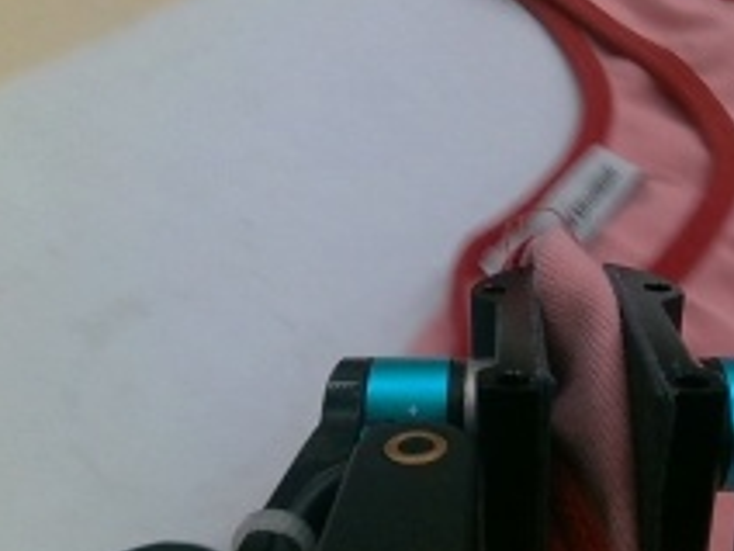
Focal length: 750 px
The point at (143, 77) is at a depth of 0.237 m.
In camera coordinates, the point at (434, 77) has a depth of 0.231 m.
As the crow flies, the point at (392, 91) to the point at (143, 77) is 0.072 m.
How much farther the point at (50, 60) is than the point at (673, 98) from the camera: 0.033 m.
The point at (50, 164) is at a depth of 0.217 m.
